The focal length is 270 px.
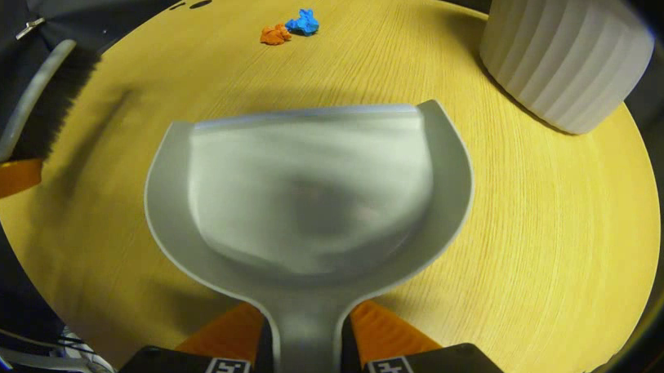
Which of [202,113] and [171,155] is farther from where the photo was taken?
[202,113]

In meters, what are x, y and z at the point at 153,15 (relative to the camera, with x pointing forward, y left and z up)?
(0.461, 0.501, 0.566)

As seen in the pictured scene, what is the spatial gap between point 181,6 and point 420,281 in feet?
2.42

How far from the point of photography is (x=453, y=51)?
0.832 ft

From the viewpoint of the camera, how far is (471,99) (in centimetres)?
21.4

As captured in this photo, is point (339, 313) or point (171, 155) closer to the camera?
point (339, 313)

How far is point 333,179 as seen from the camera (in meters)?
0.17

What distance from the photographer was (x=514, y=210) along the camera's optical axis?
16.1cm

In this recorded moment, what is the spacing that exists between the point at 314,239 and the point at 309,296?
0.04 m

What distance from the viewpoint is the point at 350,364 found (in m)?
0.07

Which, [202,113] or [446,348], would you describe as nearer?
[446,348]

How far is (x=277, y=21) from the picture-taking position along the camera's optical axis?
29.5 cm

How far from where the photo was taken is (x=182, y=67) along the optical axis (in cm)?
25.4

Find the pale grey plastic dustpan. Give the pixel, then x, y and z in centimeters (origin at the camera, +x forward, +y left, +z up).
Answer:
(309, 199), at (16.5, 1.4, -0.9)

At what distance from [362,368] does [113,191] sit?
9.46 inches

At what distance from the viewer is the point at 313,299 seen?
4.67 inches

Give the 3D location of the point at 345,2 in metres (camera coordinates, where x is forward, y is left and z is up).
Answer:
(0.329, -0.032, 0.343)

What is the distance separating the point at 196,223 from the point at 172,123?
87mm
